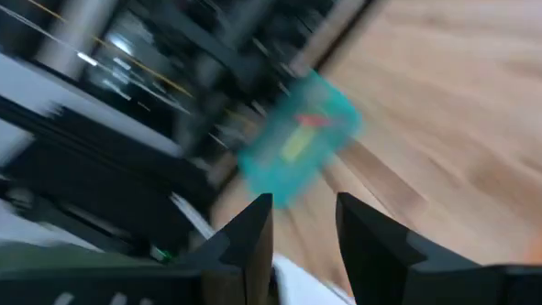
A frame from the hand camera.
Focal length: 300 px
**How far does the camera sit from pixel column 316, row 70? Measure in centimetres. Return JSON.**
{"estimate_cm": 73.8}

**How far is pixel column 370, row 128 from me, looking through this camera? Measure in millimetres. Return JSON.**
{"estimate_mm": 488}

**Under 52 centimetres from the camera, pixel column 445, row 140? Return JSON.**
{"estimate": true}

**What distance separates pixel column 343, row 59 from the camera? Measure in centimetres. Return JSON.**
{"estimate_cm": 68.6}

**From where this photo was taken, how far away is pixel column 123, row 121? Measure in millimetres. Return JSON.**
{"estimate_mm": 3658}

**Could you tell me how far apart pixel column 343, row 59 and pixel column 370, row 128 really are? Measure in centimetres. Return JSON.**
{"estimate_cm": 26.7}

